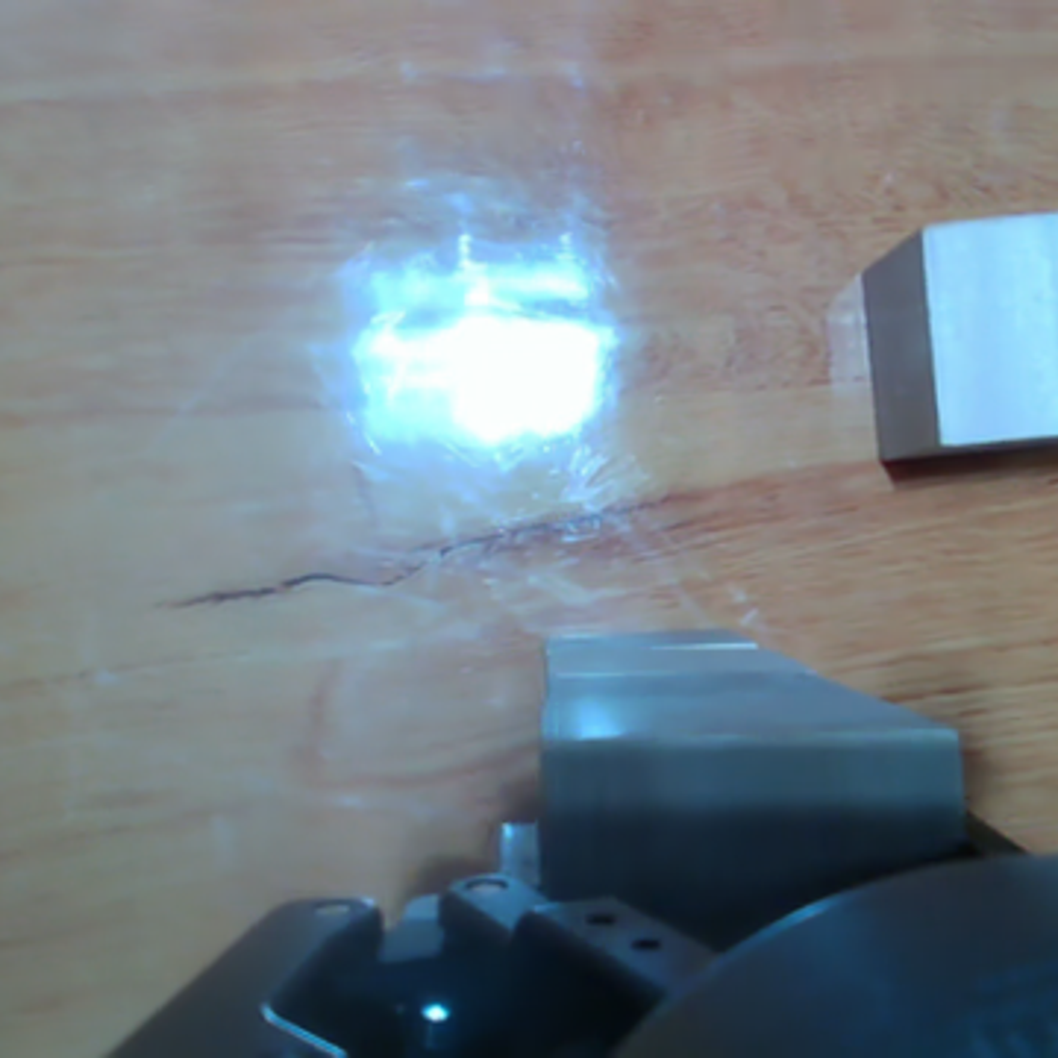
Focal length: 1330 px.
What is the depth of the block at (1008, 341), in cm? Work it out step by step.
Physical span ~ 6.2 cm
Edge pixels: (994, 217), (1020, 445)
Span in pixels = sqrt((1020 - 994)**2 + (445 - 217)**2) = 229 px
Depth = focal length * physical span / span in pixels = 1330 * 6.2 / 229 = 36.0 cm
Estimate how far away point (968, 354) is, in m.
0.36
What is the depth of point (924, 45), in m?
0.42
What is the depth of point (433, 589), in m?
0.42
